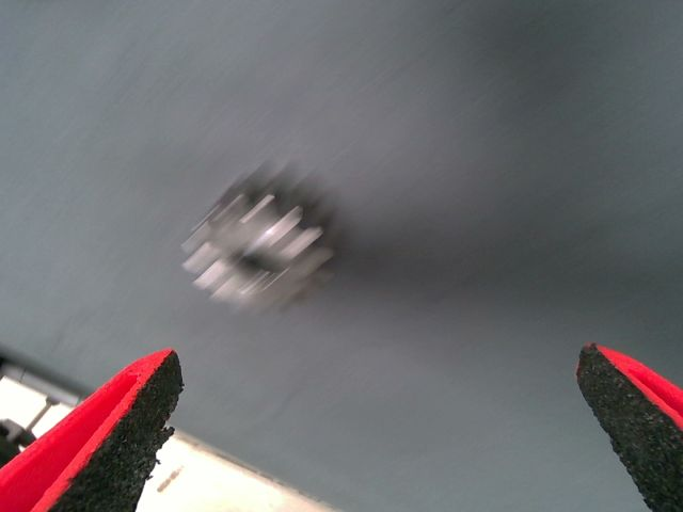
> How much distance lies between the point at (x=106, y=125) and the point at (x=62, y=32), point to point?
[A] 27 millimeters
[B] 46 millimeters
A
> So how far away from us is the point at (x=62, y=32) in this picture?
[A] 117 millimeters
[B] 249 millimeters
A
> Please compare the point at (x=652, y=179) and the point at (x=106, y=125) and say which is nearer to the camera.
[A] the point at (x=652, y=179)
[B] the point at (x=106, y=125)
A
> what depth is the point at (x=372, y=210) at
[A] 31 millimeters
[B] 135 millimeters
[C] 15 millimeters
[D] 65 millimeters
B
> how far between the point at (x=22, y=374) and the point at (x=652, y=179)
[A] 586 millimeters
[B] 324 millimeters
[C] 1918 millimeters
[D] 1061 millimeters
B
